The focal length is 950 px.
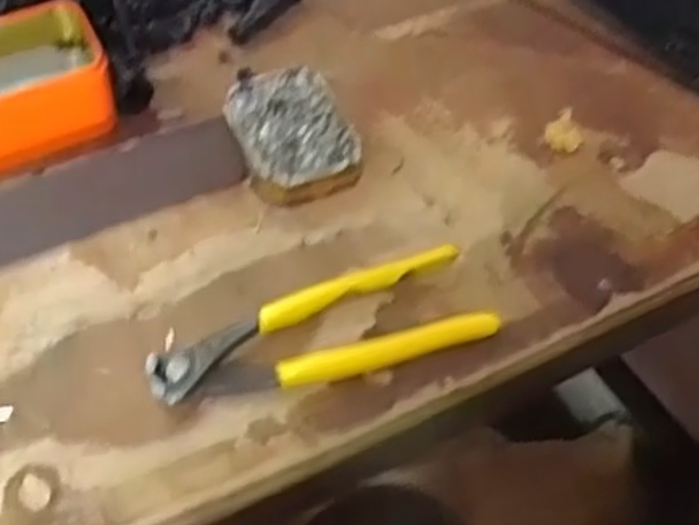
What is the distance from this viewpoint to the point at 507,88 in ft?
1.876

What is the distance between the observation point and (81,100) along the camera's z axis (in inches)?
20.95

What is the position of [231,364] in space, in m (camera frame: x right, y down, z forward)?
(-0.057, 0.049, 0.455)

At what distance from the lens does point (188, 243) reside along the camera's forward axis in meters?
0.506

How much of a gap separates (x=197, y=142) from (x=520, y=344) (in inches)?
8.27

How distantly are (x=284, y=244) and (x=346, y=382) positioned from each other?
91 millimetres

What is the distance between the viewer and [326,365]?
0.448 metres

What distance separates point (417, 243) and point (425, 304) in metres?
0.041

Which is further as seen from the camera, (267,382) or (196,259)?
(196,259)

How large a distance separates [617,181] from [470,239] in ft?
0.301

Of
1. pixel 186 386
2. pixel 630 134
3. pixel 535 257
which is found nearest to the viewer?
pixel 186 386

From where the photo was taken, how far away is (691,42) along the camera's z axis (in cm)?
58.7

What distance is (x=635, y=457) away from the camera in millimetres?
1079

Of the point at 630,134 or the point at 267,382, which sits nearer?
the point at 267,382

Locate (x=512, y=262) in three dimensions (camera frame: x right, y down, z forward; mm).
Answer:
(83, 0, 498)

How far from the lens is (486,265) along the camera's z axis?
0.497m

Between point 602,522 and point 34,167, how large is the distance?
0.806 m

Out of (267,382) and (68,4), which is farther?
(68,4)

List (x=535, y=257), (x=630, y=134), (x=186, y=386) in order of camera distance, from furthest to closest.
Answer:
1. (x=630, y=134)
2. (x=535, y=257)
3. (x=186, y=386)

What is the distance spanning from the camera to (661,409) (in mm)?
1070

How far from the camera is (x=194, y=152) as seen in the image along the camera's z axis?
532mm

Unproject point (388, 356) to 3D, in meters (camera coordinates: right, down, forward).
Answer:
(0.018, 0.044, 0.451)

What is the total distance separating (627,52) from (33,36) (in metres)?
0.361
